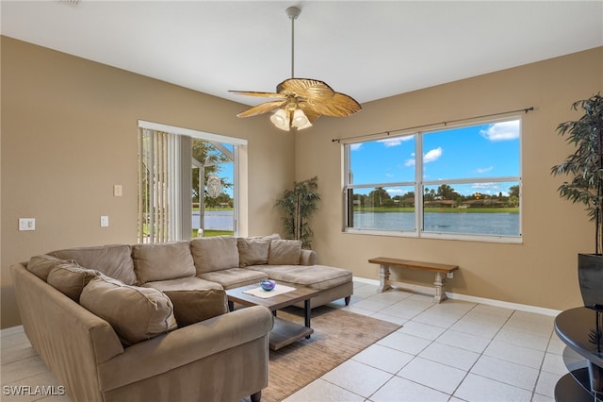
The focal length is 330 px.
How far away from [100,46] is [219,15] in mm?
1466

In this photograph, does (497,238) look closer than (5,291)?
No

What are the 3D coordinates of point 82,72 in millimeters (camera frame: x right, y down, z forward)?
(-2455, -1441, 3648)

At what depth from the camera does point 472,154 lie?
440 centimetres

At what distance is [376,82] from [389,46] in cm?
101

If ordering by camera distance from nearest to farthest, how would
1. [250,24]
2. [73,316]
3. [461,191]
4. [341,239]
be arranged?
[73,316] → [250,24] → [461,191] → [341,239]

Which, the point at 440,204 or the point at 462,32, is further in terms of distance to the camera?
the point at 440,204

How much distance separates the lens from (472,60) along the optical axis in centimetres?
377

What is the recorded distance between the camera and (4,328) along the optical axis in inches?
126

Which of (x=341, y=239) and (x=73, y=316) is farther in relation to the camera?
(x=341, y=239)

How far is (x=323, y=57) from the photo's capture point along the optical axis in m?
3.64

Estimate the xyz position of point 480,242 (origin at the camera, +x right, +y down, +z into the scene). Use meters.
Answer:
(2.31, 0.54, 4.19)

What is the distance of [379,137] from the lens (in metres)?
5.18

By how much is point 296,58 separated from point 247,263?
265cm

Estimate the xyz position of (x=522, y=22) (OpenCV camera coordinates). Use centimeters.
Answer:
(201, -162, 296)

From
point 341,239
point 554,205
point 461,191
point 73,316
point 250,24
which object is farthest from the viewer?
point 341,239

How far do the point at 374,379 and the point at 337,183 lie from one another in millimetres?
3636

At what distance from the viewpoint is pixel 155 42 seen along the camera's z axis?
330 cm

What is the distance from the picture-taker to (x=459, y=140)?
4.50m

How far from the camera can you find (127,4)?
268cm

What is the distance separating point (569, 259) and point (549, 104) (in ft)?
5.78

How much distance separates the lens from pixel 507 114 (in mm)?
3998

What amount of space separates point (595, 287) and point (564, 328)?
157 centimetres
